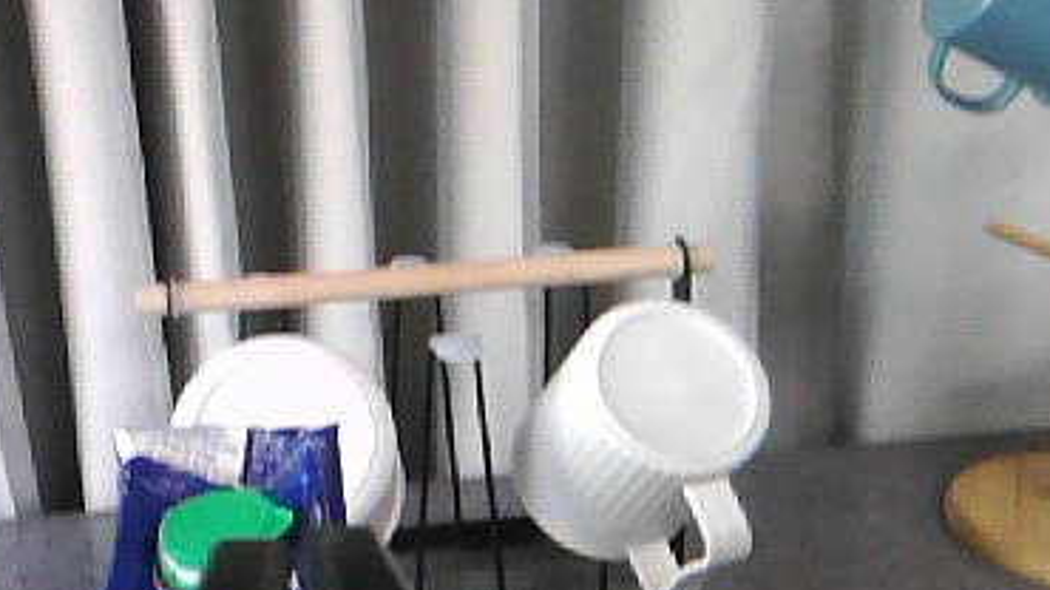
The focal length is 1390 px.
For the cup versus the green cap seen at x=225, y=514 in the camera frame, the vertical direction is up.
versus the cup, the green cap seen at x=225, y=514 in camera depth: closer
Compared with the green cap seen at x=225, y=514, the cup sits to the right in the photo.
